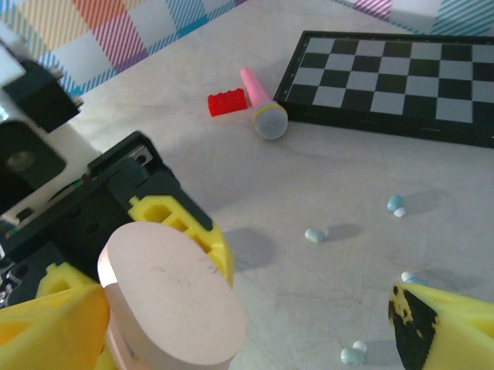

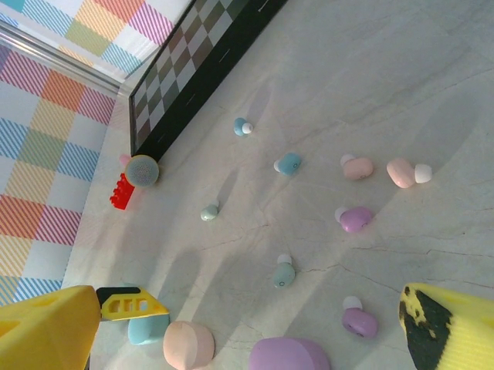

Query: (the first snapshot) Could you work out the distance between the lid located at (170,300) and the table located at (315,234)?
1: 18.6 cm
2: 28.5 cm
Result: 2
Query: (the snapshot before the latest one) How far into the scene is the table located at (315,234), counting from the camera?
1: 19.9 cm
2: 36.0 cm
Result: 2
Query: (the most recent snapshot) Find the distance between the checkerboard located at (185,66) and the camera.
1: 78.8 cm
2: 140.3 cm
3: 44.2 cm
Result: 3
